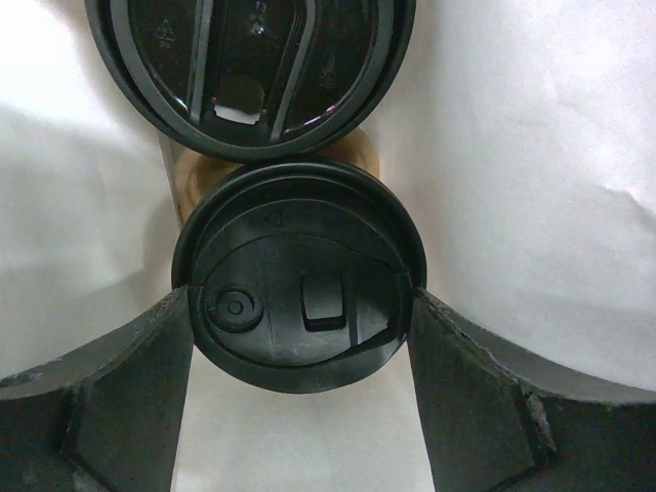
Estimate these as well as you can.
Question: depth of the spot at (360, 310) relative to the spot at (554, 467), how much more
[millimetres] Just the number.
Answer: 78

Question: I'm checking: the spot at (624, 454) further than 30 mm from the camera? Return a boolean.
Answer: True

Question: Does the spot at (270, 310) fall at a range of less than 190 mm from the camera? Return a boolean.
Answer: True

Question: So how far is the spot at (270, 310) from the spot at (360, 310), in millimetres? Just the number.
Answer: 29

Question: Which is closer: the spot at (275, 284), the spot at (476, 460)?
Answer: spot at (476, 460)

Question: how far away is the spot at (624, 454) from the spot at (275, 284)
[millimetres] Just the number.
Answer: 100

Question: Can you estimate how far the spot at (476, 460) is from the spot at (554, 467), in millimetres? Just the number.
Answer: 30

